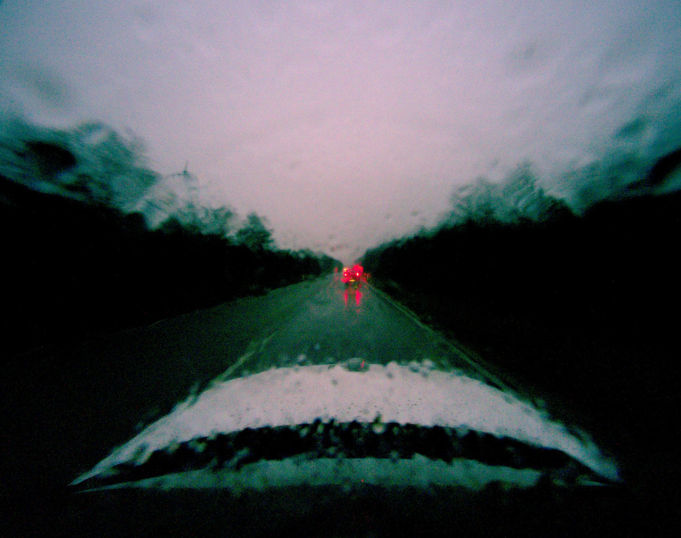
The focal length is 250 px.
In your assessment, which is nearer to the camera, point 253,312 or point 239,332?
point 239,332

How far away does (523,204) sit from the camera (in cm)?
1939

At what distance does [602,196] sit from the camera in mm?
9155

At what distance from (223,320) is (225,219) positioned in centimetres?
2093

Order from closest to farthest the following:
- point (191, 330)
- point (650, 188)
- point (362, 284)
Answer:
1. point (191, 330)
2. point (650, 188)
3. point (362, 284)

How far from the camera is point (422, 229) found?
2971 centimetres

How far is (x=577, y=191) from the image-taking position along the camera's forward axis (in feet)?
35.9

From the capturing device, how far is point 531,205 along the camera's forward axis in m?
18.9

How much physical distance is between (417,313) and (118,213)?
1357cm

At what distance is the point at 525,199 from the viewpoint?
1949 cm

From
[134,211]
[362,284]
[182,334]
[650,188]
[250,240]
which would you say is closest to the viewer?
[182,334]

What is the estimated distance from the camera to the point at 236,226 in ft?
87.4

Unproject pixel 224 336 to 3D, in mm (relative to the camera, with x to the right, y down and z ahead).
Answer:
(-2819, 1591, 5947)

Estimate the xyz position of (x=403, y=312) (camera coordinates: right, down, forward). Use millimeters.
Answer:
(2089, 1589, 9165)

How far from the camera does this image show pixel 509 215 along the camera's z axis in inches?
704

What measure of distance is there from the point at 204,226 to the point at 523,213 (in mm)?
26877

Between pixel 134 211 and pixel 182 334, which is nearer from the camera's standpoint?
pixel 182 334

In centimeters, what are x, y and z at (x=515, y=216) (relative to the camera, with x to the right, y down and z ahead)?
(1200, -354, 1793)

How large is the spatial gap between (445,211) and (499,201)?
364cm

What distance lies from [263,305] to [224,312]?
2125 millimetres

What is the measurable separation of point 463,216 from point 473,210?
885mm

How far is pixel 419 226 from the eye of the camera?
2982cm

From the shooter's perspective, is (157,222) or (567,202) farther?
(157,222)
